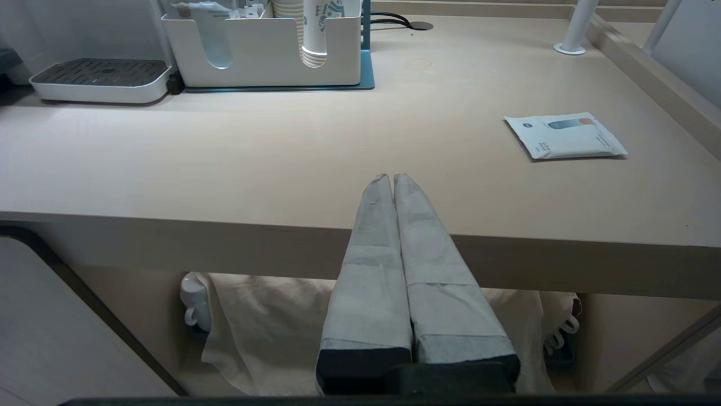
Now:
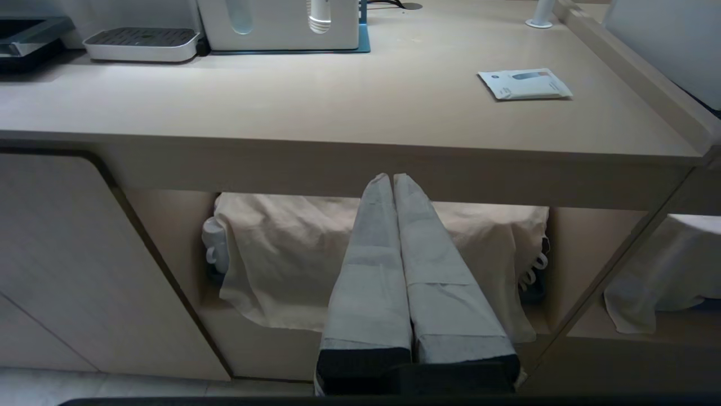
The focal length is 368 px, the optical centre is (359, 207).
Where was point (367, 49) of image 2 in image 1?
[371, 85]
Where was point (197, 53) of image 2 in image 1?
[168, 91]
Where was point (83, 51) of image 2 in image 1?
[32, 89]
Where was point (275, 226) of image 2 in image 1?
[264, 283]
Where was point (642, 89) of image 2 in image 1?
[714, 143]
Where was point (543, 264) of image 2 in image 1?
[573, 327]
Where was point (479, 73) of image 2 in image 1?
[506, 119]
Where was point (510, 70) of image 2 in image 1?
[543, 115]
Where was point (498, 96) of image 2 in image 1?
[534, 154]
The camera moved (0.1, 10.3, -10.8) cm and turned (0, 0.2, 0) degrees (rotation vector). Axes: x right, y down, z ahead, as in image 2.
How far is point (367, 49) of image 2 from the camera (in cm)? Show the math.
Same point in image 1: (371, 85)
Lens distortion: small
Corrected for the turn = (371, 85) rotated by (0, -0.2, 0) degrees = (370, 85)
Shift in y = 85 - 49 = 36 px
Pixels from centre = 85 - 207 = -122 px
Depth = (focal length * move down - pixels from centre * move ahead) / shift = (368 * 10.3 - (-122) * (-10.8)) / 36 = (3790.4 - 1317.6) / 36 = 2472.8 / 36 = 68.7 cm
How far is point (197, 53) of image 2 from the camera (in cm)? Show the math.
Same point in image 1: (168, 91)
Lens distortion: small
Corrected for the turn = (168, 91) rotated by (0, -0.2, 0) degrees = (166, 91)
Shift in y = 91 - 53 = 38 px
Pixels from centre = 91 - 207 = -116 px
Depth = (focal length * move down - pixels from centre * move ahead) / shift = (368 * 10.3 - (-116) * (-10.8)) / 38 = (3790.4 - 1252.8) / 38 = 2537.6 / 38 = 66.8 cm
